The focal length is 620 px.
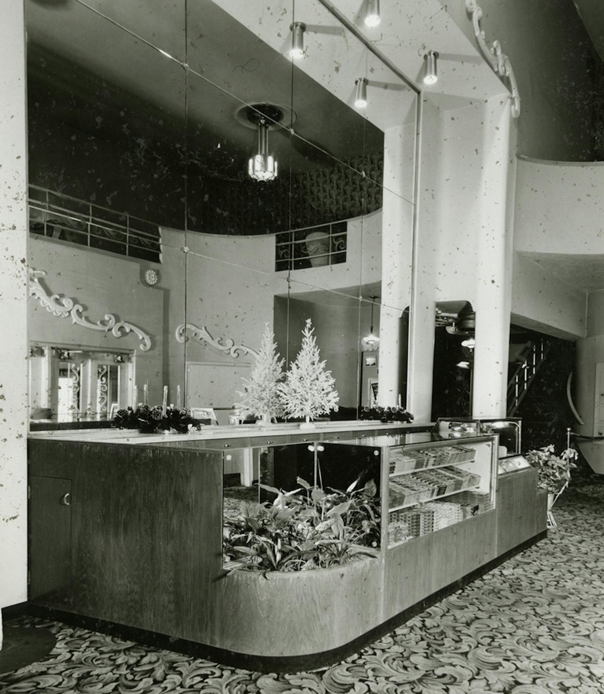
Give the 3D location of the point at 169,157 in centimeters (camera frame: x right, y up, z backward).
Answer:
(-114, 163, -529)

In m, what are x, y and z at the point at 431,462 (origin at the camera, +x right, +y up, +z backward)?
(0.96, -0.85, -4.54)

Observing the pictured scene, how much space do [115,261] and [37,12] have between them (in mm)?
1781

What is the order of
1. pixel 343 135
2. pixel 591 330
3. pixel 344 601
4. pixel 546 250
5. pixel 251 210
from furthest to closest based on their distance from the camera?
pixel 591 330
pixel 546 250
pixel 343 135
pixel 251 210
pixel 344 601

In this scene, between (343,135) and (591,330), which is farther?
(591,330)

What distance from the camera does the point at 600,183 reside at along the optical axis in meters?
8.90

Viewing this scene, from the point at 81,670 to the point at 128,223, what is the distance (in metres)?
3.17

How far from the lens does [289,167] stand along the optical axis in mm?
6676

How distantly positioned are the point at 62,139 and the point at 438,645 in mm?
4264

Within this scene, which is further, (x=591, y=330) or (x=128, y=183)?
(x=591, y=330)

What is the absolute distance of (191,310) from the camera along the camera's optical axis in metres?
5.41

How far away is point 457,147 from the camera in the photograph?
8.86 metres

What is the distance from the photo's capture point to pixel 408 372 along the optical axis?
28.2ft

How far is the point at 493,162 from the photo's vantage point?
8.56 metres

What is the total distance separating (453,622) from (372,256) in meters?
5.05

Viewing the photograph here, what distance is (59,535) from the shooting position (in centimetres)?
394

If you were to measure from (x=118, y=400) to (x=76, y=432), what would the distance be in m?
0.44

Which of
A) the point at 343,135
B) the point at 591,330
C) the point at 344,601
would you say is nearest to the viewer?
the point at 344,601

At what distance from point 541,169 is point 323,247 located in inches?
164

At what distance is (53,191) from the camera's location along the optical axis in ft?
14.5

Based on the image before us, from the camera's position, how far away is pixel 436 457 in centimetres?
461

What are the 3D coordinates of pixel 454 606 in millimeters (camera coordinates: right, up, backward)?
(1091, -1862, -4414)

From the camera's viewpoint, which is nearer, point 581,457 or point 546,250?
point 546,250
